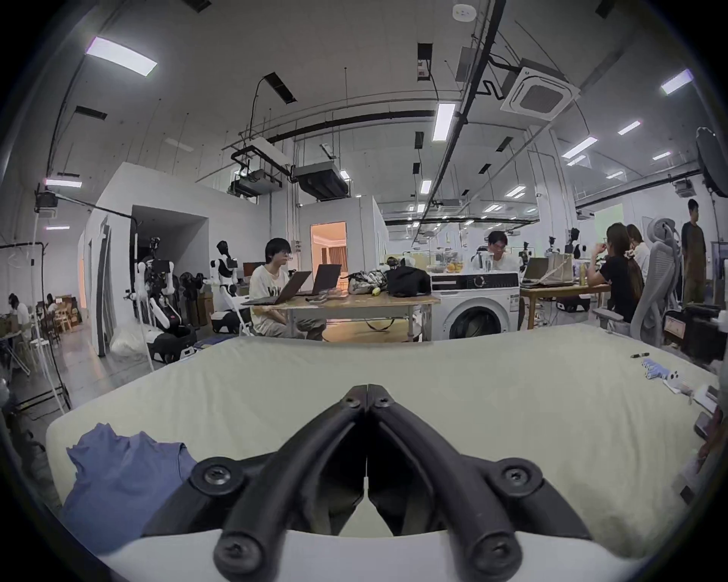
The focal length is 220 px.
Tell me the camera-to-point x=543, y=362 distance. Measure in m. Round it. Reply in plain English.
The camera is separated from point x=543, y=362 by 0.5 meters.
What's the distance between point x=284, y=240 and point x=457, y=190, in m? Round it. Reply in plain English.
A straight line from point x=284, y=240 to point x=457, y=190 would be 8.5 meters long.
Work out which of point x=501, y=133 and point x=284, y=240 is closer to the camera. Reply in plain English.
Of point x=501, y=133 and point x=284, y=240, the lower depth value goes to point x=284, y=240.
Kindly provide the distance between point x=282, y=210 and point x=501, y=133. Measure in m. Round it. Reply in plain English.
Measured point to point, point x=282, y=210 and point x=501, y=133 are 7.3 meters apart.
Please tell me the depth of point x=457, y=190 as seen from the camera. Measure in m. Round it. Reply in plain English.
The depth of point x=457, y=190 is 7.9 meters.
